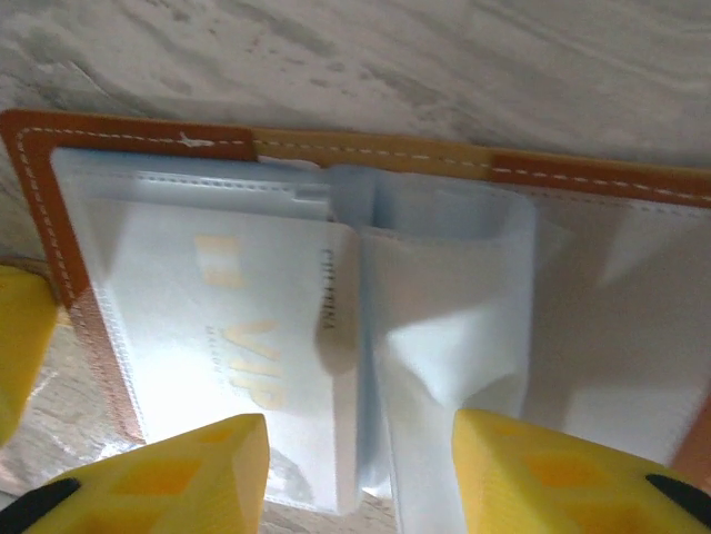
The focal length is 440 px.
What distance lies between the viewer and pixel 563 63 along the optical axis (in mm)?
67

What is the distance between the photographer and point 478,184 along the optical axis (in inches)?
3.02

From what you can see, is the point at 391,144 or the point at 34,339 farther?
the point at 34,339

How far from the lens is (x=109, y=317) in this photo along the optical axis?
10.9 centimetres

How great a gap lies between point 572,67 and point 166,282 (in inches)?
3.42

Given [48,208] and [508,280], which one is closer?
[508,280]

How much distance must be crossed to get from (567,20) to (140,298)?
0.10 metres

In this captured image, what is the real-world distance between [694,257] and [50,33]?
12.9 cm

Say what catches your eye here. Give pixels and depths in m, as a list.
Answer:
- card holder [444,289]: 0.079 m

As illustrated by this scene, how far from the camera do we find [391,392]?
3.71 inches

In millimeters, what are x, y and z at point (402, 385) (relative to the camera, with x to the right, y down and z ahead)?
(10, 25, 92)

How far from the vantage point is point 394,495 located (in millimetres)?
112

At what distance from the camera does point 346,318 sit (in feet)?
0.28

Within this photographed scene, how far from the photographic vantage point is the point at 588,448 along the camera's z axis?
7.1 cm

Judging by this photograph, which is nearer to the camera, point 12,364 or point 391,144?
point 391,144

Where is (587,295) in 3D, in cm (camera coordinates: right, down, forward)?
(4.5, 0.5, 8.4)

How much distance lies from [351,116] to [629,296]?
0.06 m

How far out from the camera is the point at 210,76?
0.269 ft
